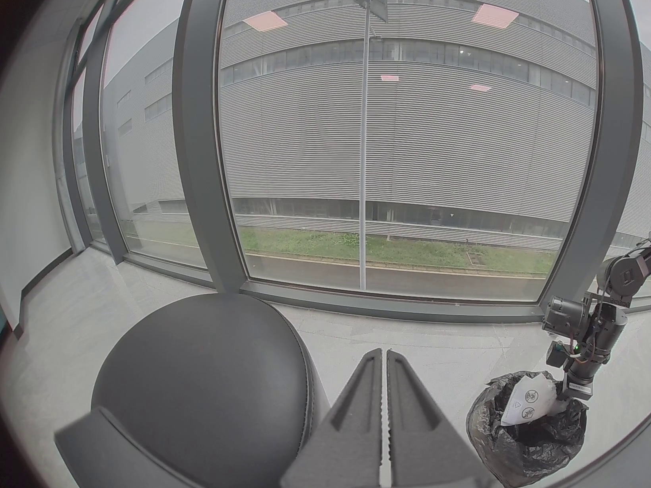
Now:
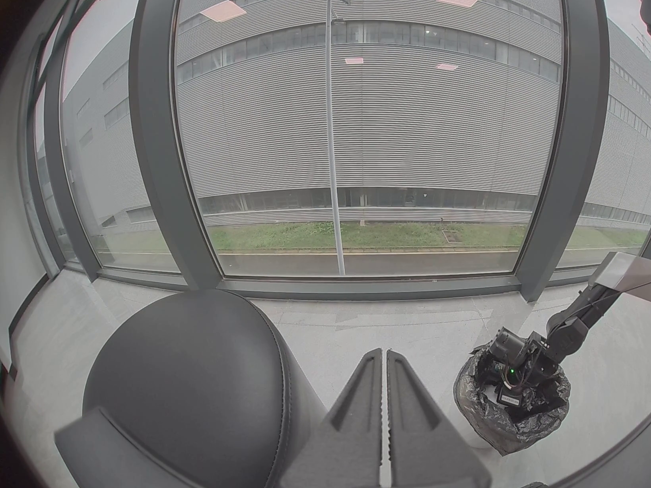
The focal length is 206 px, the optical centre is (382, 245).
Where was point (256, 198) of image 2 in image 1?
[285, 204]
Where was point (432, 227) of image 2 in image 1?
[457, 248]
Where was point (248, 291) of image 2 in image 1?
[271, 295]
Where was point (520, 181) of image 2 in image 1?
[549, 206]
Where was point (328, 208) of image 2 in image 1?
[355, 219]
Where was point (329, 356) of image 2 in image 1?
[342, 368]
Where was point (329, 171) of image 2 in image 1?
[359, 184]
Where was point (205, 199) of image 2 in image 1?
[237, 199]
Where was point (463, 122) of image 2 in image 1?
[495, 143]
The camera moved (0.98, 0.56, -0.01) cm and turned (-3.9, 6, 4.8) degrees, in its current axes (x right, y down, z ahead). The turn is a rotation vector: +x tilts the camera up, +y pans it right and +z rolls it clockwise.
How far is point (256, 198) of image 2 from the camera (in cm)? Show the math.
In image 1: (285, 204)
Lens distortion: too large to triangulate
Depth ≈ 66.1 cm
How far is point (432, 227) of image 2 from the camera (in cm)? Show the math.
In image 1: (457, 248)
Lens distortion: small
Corrected for the turn = (457, 248) rotated by (3.9, -6, -4.8) degrees = (433, 229)
Disparity in y = 229 − 227 = 2 px, too small to triangulate
Depth ≈ 76.3 cm
